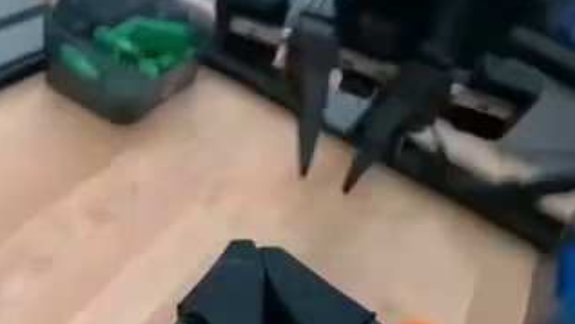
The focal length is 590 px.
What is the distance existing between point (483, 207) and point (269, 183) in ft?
0.892

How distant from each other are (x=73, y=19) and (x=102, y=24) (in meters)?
0.047

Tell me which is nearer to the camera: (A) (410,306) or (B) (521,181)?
(A) (410,306)

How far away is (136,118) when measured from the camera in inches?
25.63

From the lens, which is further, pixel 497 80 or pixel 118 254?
pixel 118 254

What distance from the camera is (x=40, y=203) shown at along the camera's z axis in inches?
20.37

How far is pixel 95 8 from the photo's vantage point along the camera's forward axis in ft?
2.259

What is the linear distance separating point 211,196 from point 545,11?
0.837 meters

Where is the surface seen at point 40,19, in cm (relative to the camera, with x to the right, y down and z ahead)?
(-104.2, -60.7, 237.0)

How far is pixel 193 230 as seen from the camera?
561 mm

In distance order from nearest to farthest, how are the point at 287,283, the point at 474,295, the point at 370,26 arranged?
the point at 287,283, the point at 370,26, the point at 474,295

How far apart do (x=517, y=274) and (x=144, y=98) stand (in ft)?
1.505

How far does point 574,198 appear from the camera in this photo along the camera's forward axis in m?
0.804

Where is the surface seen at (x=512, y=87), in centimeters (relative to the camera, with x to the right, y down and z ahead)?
(12.2, -4.1, 34.7)

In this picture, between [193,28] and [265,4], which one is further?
[193,28]

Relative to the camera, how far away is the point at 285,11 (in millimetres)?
355

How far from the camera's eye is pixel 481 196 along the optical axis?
0.747m

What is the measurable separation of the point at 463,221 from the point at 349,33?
448 mm

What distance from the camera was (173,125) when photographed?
0.678 m

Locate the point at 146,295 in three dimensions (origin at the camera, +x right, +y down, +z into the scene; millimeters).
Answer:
(-121, 114, 483)

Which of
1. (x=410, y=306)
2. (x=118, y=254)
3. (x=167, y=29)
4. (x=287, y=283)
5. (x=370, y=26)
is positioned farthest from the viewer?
(x=167, y=29)

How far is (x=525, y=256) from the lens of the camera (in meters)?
0.720

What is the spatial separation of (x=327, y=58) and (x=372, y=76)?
1.20 inches
